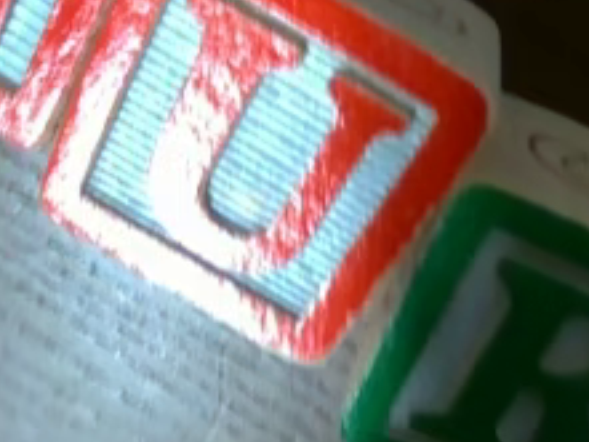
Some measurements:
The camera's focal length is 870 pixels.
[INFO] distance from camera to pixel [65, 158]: 7.4 centimeters
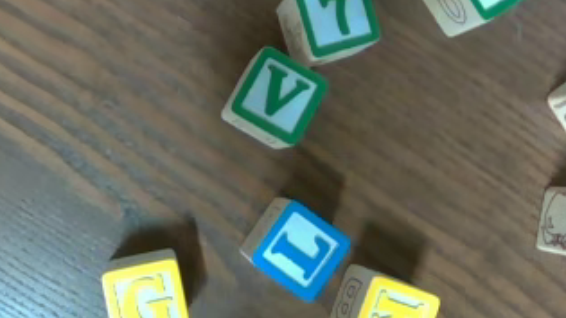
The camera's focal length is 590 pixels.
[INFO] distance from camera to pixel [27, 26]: 24.0 centimeters
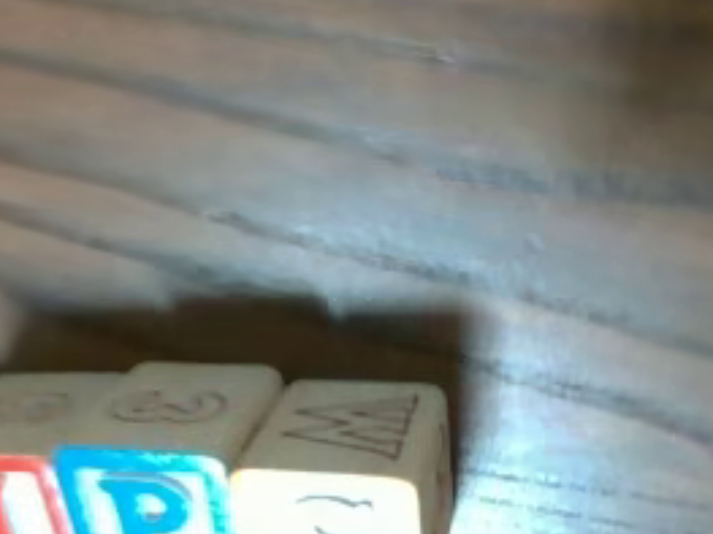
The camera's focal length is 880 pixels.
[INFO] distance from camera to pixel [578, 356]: 14.7 centimeters
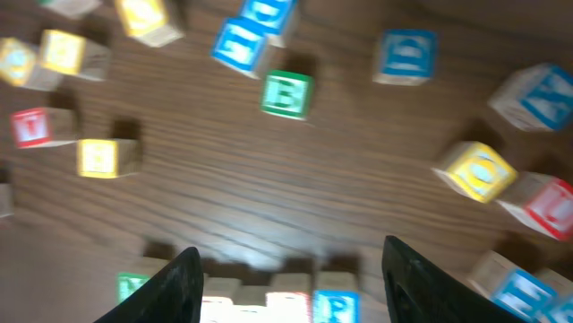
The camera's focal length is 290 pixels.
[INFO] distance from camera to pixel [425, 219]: 22.8 centimeters
